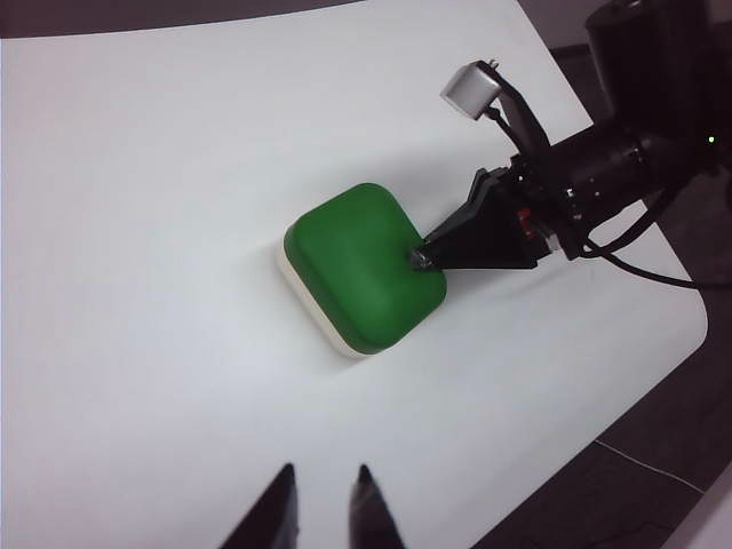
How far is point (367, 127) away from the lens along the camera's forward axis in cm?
44.5

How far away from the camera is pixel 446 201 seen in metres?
0.450

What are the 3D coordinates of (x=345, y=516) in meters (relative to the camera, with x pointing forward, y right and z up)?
(0.323, -0.018, -0.149)

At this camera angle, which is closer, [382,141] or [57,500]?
[57,500]

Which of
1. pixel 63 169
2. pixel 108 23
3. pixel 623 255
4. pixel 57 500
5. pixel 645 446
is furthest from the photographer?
pixel 645 446

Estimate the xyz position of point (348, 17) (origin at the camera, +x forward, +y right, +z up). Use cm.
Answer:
(48.0, -2.5, 23.7)

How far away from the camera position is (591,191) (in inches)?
10.84

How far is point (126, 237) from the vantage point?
1.087 feet

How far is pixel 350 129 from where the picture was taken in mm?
437

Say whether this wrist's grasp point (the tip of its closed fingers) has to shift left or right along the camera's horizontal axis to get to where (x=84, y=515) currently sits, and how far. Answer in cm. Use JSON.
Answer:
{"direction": "left", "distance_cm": 14.3}

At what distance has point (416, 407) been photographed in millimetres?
368

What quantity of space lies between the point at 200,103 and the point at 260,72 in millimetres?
60

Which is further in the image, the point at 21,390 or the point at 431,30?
the point at 431,30

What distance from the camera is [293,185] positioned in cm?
39.5

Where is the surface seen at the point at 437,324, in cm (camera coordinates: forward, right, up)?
(40.1, 4.8, -3.7)

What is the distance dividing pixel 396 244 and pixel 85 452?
215 millimetres

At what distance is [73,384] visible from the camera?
0.954 feet

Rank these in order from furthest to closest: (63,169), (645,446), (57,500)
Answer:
1. (645,446)
2. (63,169)
3. (57,500)

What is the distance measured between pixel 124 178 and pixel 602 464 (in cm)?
123.8

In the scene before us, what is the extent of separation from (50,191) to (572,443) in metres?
0.410

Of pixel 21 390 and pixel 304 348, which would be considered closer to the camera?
pixel 21 390

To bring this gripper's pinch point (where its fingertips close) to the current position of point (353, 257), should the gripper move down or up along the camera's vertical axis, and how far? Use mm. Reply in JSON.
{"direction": "up", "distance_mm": 49}

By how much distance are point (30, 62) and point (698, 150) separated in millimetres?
410

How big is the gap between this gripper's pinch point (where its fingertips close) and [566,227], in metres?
0.230

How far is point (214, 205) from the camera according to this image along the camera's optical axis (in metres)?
0.363

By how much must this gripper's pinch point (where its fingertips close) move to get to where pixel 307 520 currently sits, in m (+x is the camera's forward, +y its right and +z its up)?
(0.218, -0.032, -0.109)

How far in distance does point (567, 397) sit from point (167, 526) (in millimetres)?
307
